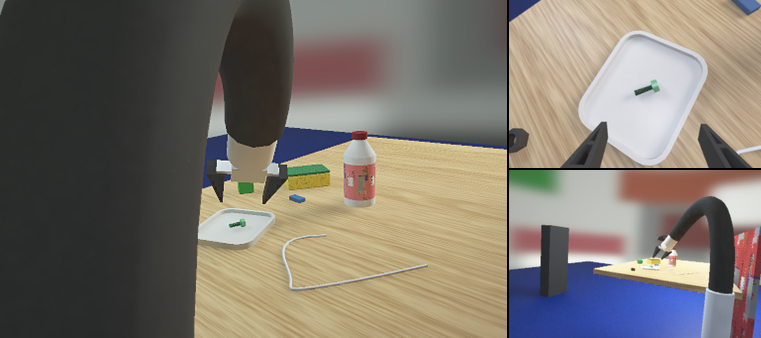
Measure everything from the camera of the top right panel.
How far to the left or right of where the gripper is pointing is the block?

About 0.128 m to the right, I think.

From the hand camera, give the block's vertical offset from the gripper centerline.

Looks like 0.093 m up.

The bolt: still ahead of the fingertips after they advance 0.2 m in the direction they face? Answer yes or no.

No

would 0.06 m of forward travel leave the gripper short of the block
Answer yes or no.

Yes

